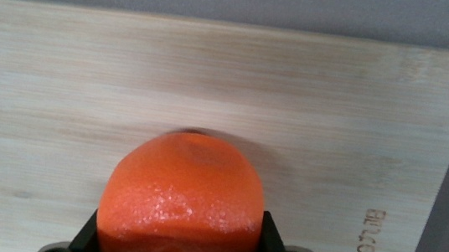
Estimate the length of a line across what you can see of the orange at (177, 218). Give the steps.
Physical size ~ 6.6 cm
Edge pixels: (99, 205), (259, 233)
Size in the image = sqrt((259 - 99)**2 + (233 - 205)**2) = 162 px
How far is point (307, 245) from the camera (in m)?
0.181
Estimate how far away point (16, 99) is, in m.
0.168
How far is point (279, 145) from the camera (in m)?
0.164
